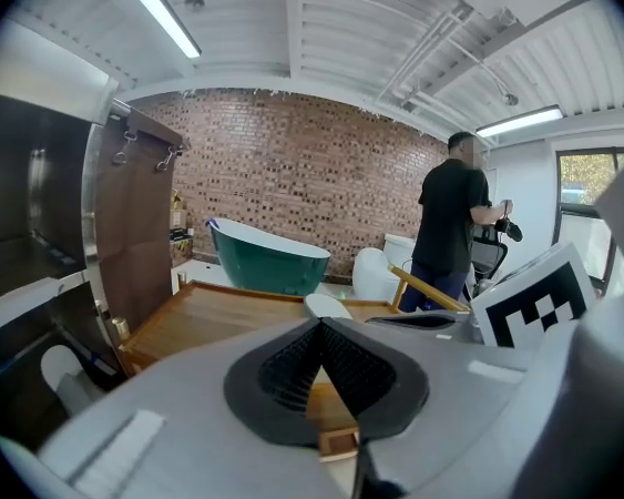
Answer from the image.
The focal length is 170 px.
* **distance from camera to pixel x=445, y=131:** 179 cm
* **pixel x=292, y=176–pixel x=445, y=131 distance:** 250 cm
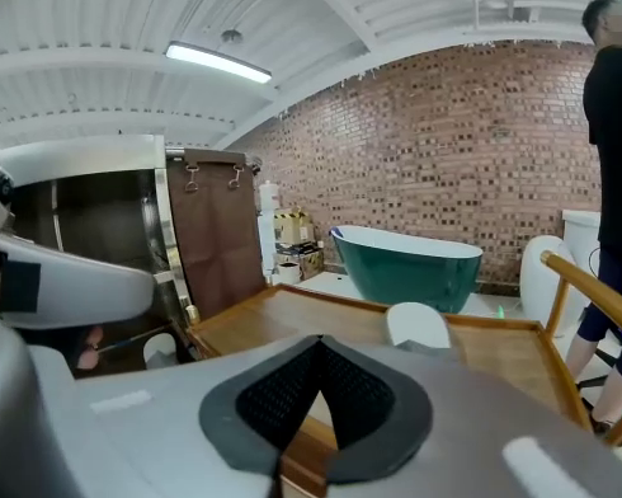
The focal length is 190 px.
* **distance from camera to pixel x=317, y=85:** 203 cm
* **pixel x=334, y=278–pixel x=368, y=292 distance:** 80 cm
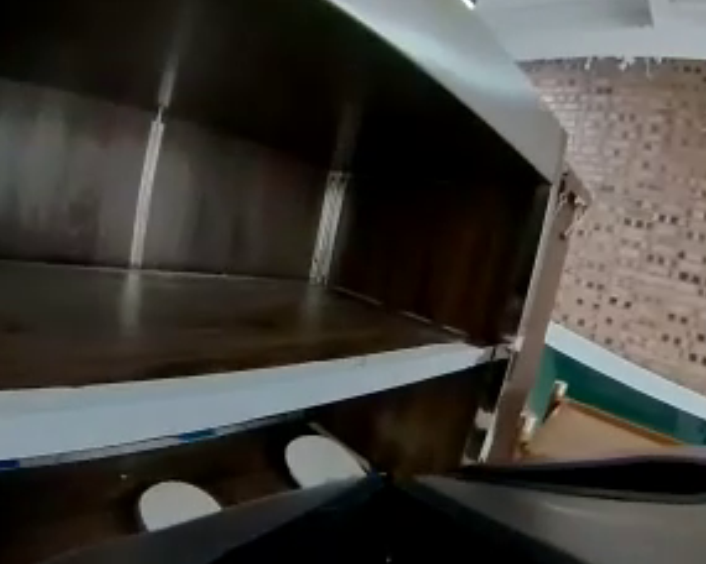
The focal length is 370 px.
* **distance from camera to pixel x=570, y=45:** 209 cm
* **pixel x=528, y=211–pixel x=630, y=157 distance:** 209 cm
